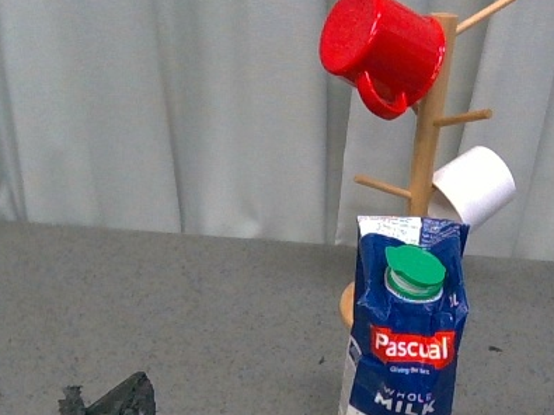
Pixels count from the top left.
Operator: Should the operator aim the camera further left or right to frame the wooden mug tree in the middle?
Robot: right
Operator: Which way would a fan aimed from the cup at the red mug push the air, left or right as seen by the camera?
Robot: left
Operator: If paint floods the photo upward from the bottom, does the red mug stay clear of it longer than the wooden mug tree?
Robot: yes
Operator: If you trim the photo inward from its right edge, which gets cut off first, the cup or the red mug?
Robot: the cup
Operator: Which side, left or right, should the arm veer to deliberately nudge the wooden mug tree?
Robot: right
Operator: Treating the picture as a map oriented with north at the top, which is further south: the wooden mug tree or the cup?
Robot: the cup
